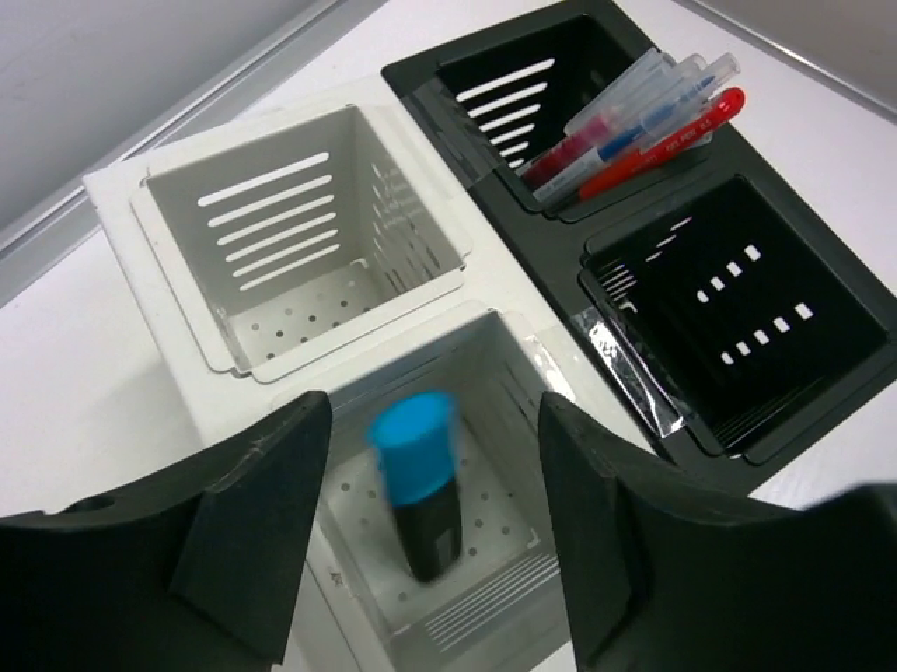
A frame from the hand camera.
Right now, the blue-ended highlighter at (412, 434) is 0.010 meters from the gripper tips.
